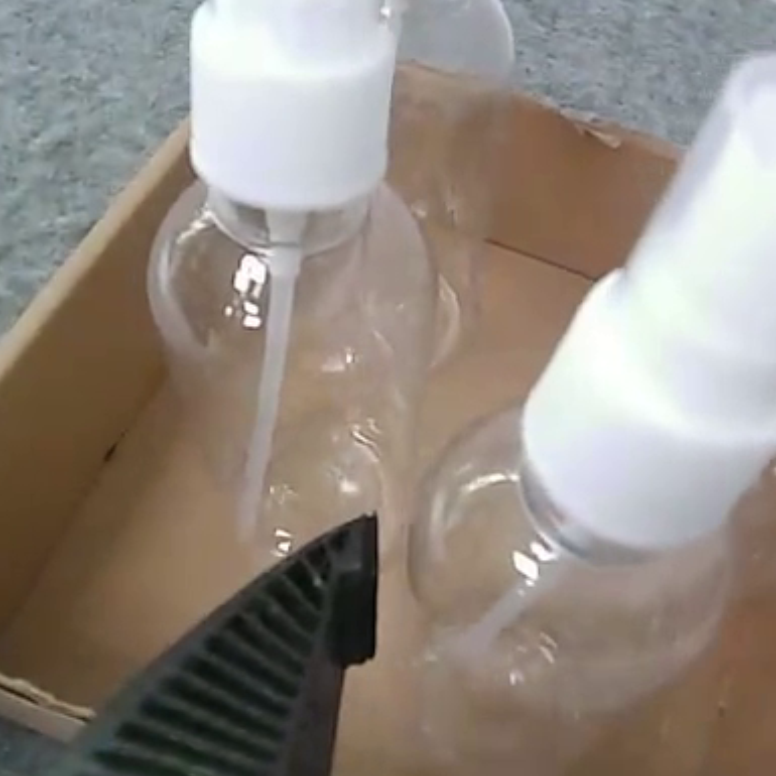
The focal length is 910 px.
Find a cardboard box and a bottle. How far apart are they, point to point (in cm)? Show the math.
Cardboard box: pixel (49, 539), depth ~ 18.1 cm
Bottle: pixel (291, 271), depth ~ 11.8 cm
Gap across the image ~ 7.7 cm
Depth gap = 18.1 - 11.8 = 6.3 cm
Distance = sqrt(gap across the image**2 + depth gap**2) = sqrt(7.7**2 + 6.3**2) = 9.9 cm
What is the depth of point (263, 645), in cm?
9.3
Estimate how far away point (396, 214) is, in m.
0.127
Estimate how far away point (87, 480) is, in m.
0.189
